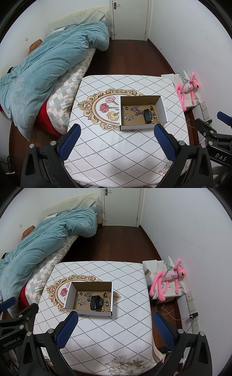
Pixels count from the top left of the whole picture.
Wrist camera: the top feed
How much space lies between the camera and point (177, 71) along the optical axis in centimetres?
100.6

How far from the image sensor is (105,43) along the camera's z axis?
35.60 inches

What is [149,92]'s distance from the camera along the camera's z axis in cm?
44.7

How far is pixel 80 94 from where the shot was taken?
0.450 m

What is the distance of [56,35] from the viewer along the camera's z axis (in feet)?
3.473

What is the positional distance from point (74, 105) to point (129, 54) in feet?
4.680

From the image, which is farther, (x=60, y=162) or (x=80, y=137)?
(x=80, y=137)

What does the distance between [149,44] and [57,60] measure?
7.056 ft

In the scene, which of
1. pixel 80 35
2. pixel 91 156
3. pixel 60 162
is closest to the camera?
pixel 60 162

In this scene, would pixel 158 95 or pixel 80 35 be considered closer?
pixel 158 95

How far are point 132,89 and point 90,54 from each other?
0.548 meters

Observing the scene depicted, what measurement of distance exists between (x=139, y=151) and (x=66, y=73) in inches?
23.39

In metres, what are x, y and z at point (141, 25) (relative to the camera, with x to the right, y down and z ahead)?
(0.593, -1.763, 1.573)

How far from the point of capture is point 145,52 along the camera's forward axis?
1.533 m

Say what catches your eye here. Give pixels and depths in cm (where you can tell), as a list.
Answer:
- closed door [130,19]
- pink plush toy [187,88]: 69.1 cm
- teal duvet [47,65]: 35.0 cm
- silver chain [136,110]
- open cardboard box [163,108]: 32.4 cm
- small table [110,146]: 31.1 cm

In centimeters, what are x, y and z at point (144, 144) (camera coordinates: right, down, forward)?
(11.2, 18.5, 30.9)

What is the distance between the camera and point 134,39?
1936mm

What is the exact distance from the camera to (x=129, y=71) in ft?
4.015
